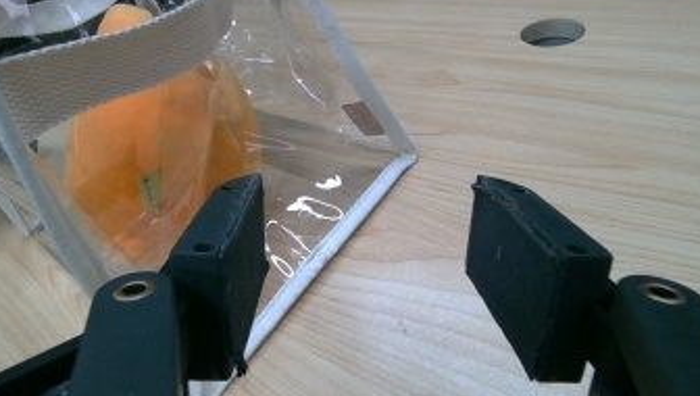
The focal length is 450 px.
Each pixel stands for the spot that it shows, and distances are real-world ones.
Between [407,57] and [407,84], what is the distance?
4.8 centimetres

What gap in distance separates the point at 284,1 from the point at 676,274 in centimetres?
24.9

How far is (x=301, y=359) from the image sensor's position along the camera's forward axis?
0.733 feet

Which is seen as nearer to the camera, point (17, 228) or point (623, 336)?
point (623, 336)

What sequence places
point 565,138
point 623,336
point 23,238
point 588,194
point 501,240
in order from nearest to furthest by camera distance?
point 623,336 → point 501,240 → point 588,194 → point 565,138 → point 23,238

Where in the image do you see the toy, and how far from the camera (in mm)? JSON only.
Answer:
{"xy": [148, 144], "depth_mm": 213}

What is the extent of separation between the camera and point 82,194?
220 millimetres

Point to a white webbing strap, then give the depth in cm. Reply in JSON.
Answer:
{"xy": [101, 55], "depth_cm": 14.4}

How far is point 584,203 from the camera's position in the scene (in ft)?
0.833

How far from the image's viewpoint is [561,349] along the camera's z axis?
0.079m

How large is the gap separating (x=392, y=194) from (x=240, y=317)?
0.216 m

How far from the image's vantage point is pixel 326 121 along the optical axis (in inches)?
14.47

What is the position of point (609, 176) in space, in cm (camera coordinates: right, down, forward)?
(14.8, -1.3, 26.3)

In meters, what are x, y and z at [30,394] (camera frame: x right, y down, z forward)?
(-0.046, 0.028, 0.062)

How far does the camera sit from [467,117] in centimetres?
33.1

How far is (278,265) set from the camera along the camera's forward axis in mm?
269

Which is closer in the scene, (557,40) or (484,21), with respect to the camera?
(557,40)

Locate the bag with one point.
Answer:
[328, 103]

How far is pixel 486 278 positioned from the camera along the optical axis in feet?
0.323

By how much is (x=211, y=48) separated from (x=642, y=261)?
0.220 metres
